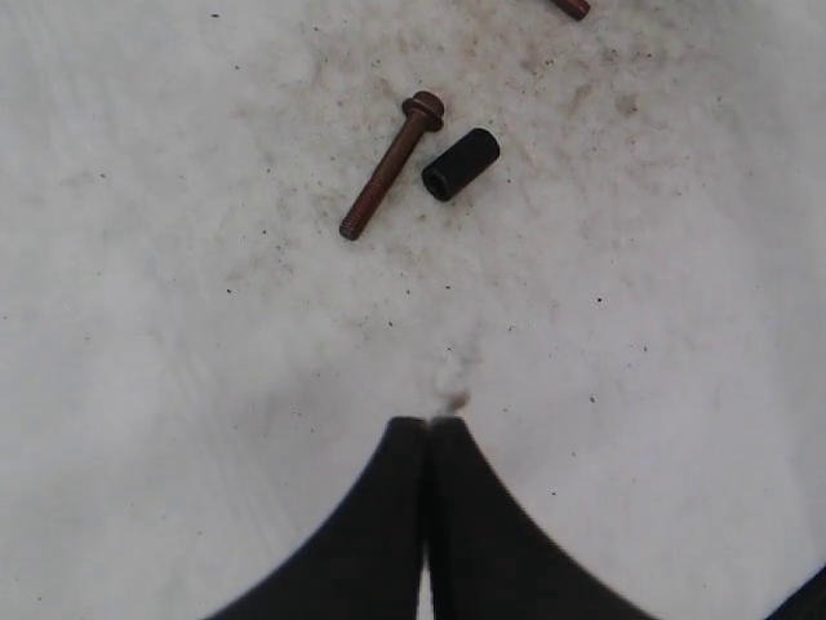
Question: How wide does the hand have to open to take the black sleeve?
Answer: 17 millimetres, roughly.

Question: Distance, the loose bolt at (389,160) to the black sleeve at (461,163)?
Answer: It comes to 32 millimetres.

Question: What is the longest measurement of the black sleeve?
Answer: I'd guess 38 millimetres.

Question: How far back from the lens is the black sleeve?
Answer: Around 278 millimetres.

